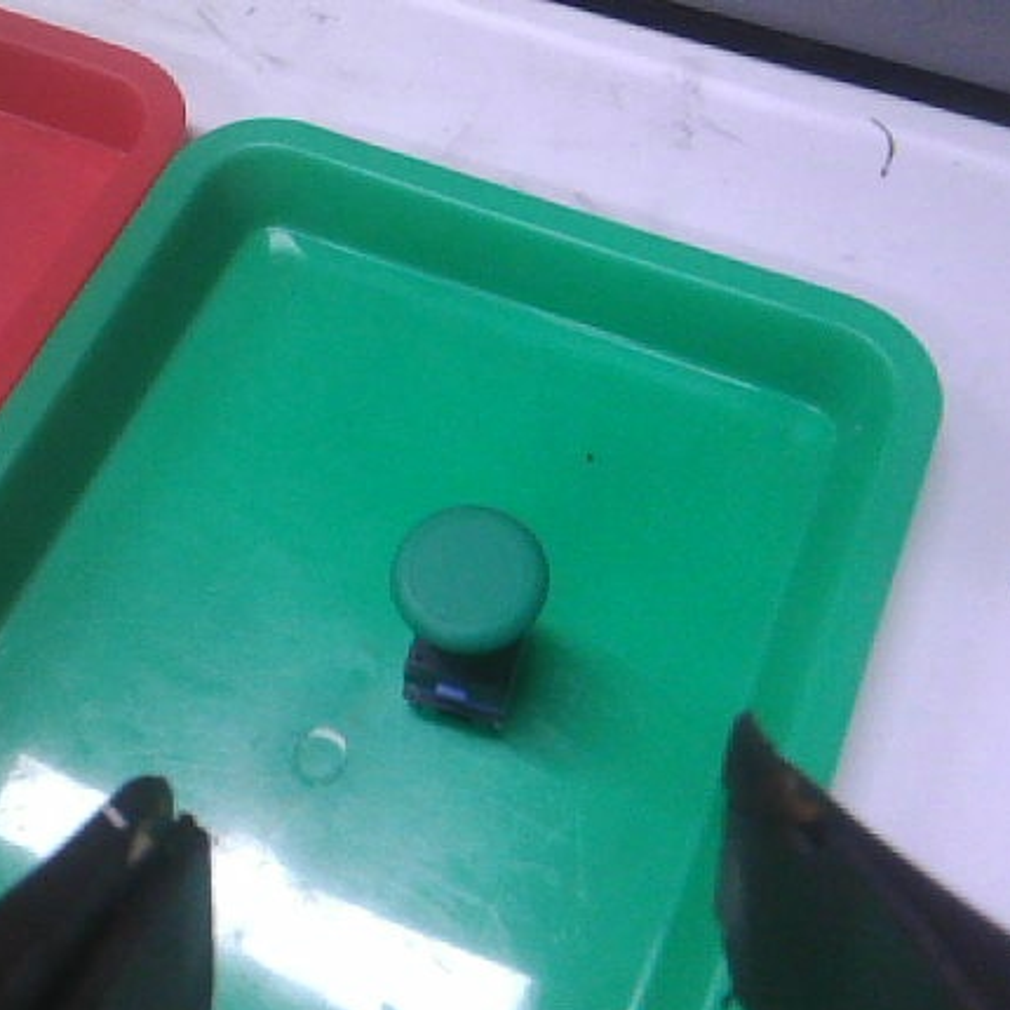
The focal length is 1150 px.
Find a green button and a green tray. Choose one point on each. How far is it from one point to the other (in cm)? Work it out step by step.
Green button: at (470, 576), depth ≈ 27.2 cm
Green tray: at (339, 339), depth ≈ 39.2 cm
Gap across the image ≈ 8.7 cm
Depth gap = 39.2 - 27.2 = 12.0 cm
Straight-line distance = √(gap across the image² + depth gap²) = √(8.7² + 12.0²) = 14.8 cm
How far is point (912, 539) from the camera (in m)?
0.36
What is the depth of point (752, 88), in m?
0.44
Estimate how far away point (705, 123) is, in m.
0.43
